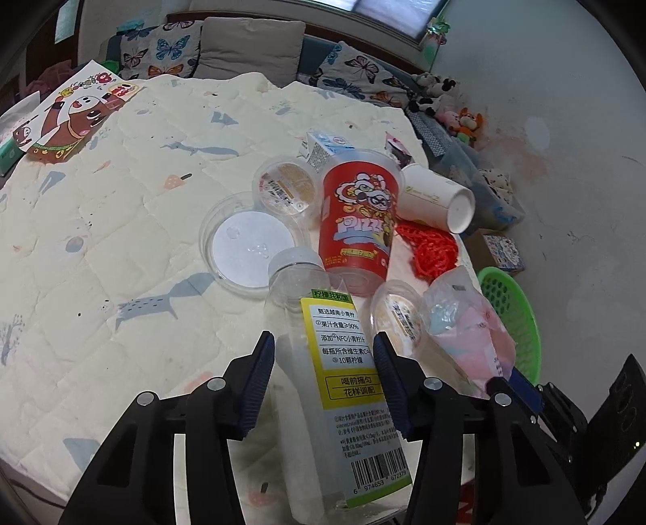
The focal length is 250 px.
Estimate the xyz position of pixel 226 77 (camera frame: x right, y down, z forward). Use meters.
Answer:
(-0.533, -1.096, 0.978)

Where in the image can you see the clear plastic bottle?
(319, 363)

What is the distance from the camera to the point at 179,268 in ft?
0.599

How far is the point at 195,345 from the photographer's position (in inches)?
6.30

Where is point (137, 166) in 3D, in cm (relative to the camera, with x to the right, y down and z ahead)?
(-21.8, -12.7, 21.3)

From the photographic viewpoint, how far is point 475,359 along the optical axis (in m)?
0.129

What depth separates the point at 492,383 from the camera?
0.133m

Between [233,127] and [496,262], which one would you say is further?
[496,262]

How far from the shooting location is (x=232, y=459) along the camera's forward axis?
0.129 m

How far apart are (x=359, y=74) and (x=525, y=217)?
1.192m

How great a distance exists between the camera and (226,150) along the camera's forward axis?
0.269 metres

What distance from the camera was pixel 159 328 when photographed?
6.08 inches

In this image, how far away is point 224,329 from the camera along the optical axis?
0.572 feet

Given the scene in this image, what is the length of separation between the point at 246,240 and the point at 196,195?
0.257 feet

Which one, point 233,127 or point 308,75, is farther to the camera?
point 308,75

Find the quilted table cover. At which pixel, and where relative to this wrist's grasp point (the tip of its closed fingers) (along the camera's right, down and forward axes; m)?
[121, 226], offset (-0.192, -0.081, 0.046)

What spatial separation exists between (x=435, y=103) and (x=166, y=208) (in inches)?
64.23

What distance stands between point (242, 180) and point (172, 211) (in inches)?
3.40

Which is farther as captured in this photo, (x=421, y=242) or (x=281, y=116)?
(x=281, y=116)
